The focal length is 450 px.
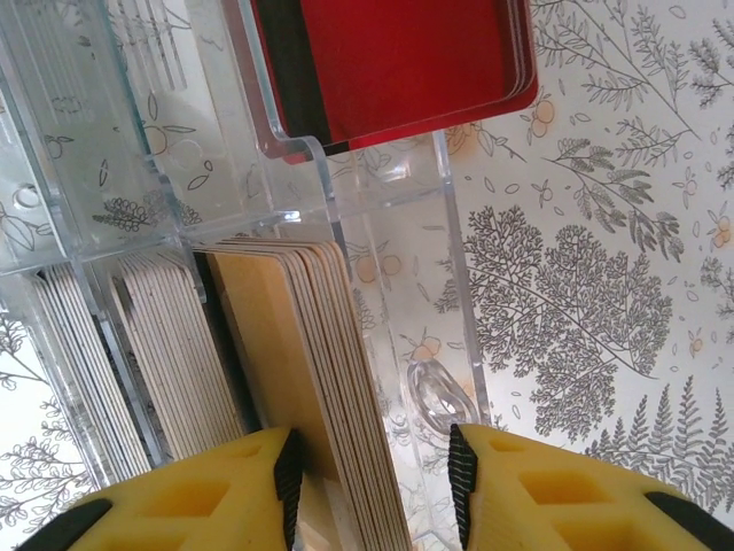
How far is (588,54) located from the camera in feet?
0.666

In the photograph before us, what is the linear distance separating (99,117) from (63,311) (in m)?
0.064

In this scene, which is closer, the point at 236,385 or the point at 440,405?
the point at 236,385

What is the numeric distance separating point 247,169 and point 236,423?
3.64 inches

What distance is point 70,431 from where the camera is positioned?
152mm

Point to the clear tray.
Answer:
(379, 185)

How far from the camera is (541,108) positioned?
19.9cm

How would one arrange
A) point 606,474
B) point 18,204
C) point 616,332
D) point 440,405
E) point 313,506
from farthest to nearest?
point 616,332 → point 440,405 → point 18,204 → point 313,506 → point 606,474

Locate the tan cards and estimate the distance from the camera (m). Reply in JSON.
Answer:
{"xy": [288, 346], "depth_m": 0.078}

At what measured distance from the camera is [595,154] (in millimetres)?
214

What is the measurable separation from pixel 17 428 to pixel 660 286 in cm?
29.6

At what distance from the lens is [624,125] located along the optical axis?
217mm

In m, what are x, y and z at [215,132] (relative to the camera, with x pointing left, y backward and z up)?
(0.053, -0.153, 0.049)

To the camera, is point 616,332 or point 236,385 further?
point 616,332

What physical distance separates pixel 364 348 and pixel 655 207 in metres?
0.221

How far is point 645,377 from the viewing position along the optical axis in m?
0.252

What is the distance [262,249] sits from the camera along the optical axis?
0.080m

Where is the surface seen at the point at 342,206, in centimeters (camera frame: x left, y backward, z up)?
(1.1, -17.4, 2.7)

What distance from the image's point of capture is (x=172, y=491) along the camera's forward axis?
68 mm
